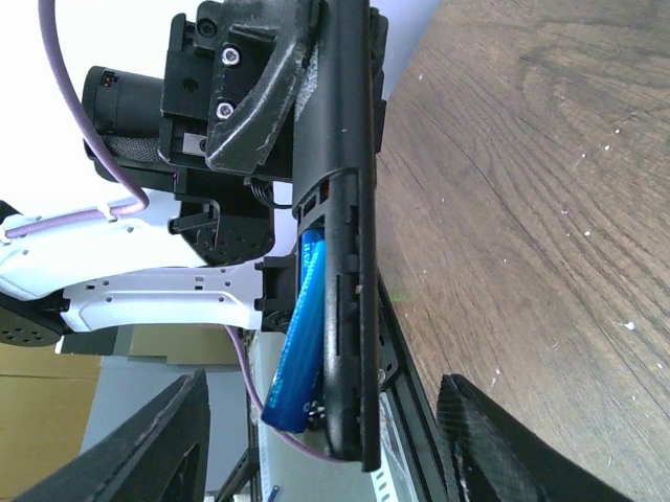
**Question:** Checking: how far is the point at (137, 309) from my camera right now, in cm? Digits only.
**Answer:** 40.3

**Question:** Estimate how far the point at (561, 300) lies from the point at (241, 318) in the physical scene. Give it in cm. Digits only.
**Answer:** 29.8

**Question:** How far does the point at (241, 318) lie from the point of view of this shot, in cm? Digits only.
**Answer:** 43.1

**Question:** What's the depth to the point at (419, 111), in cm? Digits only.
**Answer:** 51.4

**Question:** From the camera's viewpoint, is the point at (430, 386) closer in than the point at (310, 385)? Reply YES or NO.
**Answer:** NO

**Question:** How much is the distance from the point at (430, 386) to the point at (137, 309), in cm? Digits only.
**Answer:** 30.1

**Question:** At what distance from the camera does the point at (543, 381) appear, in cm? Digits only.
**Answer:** 29.7

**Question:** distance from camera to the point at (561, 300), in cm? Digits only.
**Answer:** 29.5

